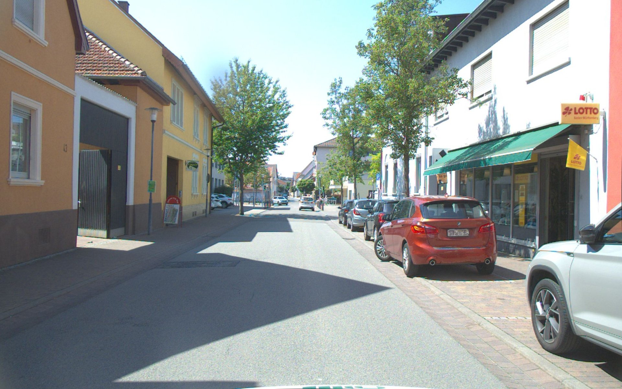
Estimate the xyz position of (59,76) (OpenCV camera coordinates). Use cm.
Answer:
(-629, -268, 1280)

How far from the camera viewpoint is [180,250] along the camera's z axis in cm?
1351

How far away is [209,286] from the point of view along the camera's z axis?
315 inches

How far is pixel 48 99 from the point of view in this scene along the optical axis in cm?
1243

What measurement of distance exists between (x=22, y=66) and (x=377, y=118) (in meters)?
8.75

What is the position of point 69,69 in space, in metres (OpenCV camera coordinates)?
(-6.45, -3.05, 13.68)

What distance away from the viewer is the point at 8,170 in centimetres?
1045

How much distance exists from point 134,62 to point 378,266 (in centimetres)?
1267

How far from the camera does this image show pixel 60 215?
1329cm

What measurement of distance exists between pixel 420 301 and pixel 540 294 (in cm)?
209

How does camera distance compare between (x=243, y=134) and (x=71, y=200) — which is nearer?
(x=71, y=200)

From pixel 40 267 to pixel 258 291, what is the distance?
443 cm

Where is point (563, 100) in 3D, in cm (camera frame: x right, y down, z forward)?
(495, -172, 1047)

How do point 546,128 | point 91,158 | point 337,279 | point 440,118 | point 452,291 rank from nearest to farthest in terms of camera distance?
point 452,291 < point 337,279 < point 546,128 < point 91,158 < point 440,118

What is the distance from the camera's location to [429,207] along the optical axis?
10.6m

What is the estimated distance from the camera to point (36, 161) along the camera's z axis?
39.1 ft

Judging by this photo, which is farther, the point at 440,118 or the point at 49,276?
the point at 440,118

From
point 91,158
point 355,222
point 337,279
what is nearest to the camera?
point 337,279

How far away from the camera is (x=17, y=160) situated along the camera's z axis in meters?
11.5

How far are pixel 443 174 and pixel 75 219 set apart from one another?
13.1m

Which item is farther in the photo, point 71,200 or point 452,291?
point 71,200

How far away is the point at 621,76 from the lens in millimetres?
9935

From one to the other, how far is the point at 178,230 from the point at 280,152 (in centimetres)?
2563
